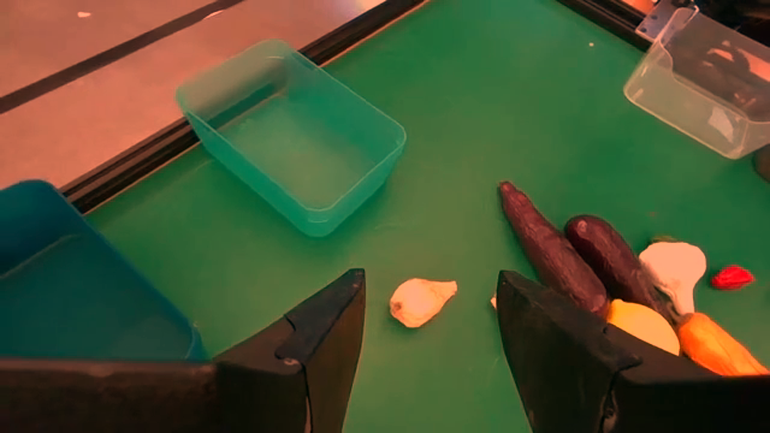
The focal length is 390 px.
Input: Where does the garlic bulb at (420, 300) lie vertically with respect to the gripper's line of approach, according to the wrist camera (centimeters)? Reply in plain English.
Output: In the wrist view, the vertical jog that puts the tool tip in line with the garlic bulb at (420, 300) is 11.3 centimetres down.
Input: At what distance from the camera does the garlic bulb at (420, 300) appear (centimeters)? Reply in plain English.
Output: From where the picture was taken, the garlic bulb at (420, 300) is about 31.5 centimetres away.
